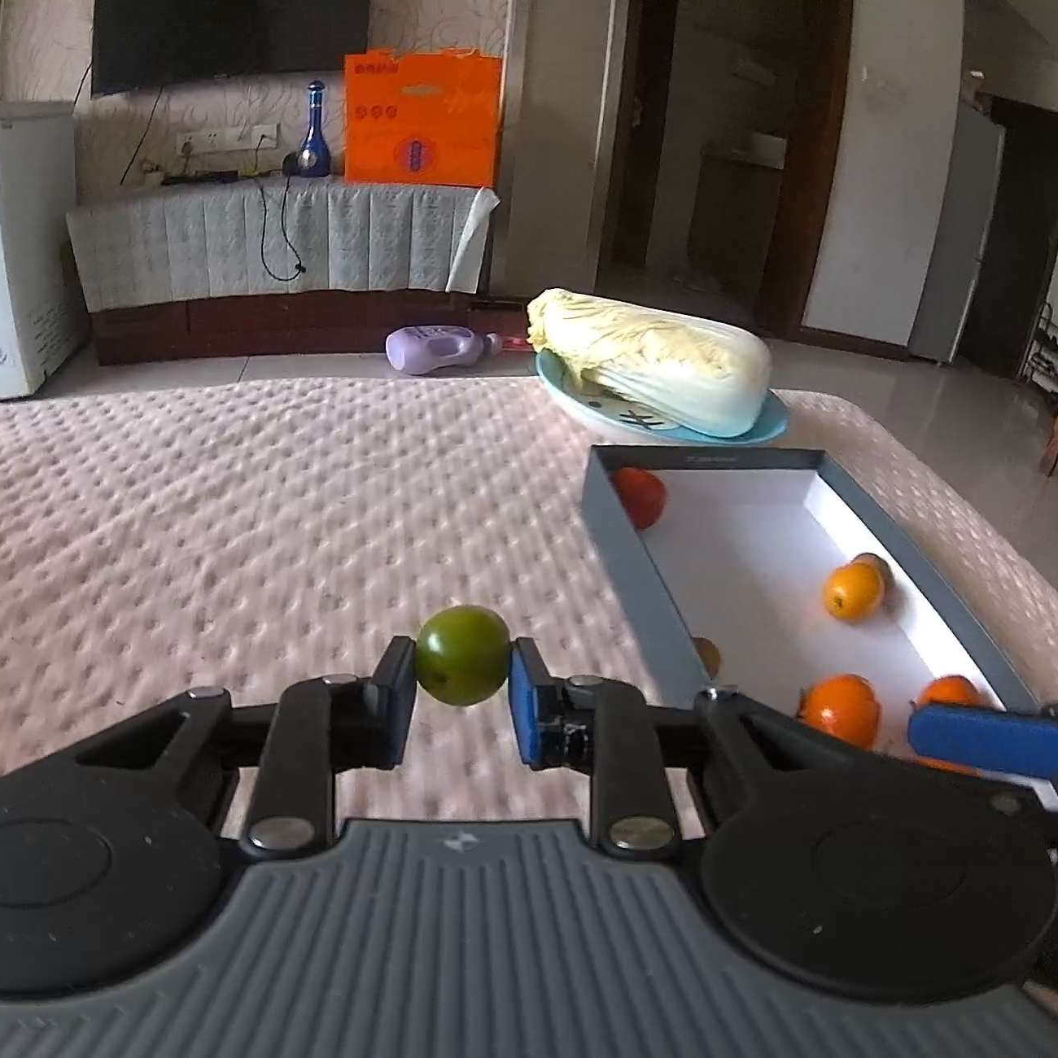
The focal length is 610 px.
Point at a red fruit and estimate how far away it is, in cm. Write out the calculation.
Location: (643, 494)
Edge pixels: (629, 468), (656, 521)
Size in pixels = sqrt((656 - 629)**2 + (521 - 468)**2) = 59 px
True size ~ 3.3 cm
Distance from the camera = focal length * true size / size in pixels = 610 * 3.3 / 59 = 34.1 cm
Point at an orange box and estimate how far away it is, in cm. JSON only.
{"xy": [421, 111], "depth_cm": 133.4}
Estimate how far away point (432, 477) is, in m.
0.37
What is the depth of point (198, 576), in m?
0.28
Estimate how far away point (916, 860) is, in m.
0.04
